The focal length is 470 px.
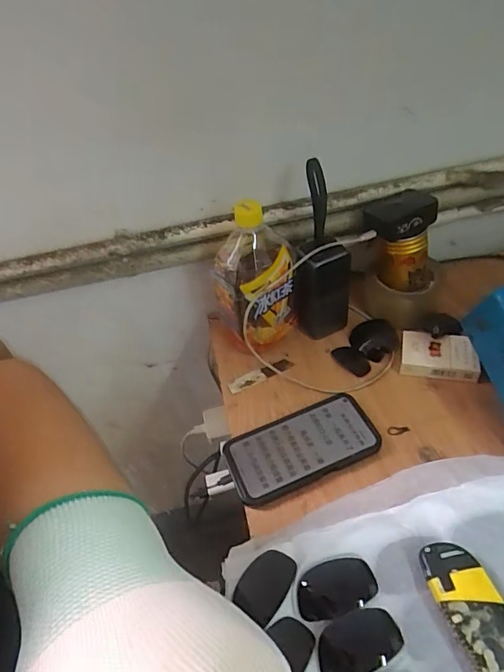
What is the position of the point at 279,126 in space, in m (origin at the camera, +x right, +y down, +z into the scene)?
(0.030, -0.231, 0.514)

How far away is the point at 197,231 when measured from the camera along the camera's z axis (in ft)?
1.867

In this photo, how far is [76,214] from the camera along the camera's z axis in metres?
0.564

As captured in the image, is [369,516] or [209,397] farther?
[209,397]

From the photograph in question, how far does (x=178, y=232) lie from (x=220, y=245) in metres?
0.054

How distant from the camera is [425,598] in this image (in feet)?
1.016

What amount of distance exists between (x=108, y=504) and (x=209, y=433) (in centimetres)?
45.7

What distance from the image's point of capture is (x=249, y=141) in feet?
1.806

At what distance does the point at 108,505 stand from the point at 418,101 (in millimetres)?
535

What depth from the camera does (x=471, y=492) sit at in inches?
14.05

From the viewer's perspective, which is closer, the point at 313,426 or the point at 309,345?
the point at 313,426

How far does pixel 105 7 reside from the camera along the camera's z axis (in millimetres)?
255

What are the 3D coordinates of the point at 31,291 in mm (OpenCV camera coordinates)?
(-274, -56, 580)

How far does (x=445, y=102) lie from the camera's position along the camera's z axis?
1.831 ft

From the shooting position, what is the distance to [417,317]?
62.0 cm

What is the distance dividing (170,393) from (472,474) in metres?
0.551

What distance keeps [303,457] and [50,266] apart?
377 mm

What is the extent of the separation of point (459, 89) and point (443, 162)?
0.149 m

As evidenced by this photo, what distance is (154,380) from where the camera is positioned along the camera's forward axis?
79.4cm

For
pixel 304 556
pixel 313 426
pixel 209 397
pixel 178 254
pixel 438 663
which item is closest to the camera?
pixel 438 663

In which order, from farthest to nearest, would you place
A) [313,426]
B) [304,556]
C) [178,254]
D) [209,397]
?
[209,397] > [178,254] > [313,426] > [304,556]

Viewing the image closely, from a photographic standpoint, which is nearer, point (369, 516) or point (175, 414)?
point (369, 516)

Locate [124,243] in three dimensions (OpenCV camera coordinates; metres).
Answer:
(-0.156, -0.112, 0.567)
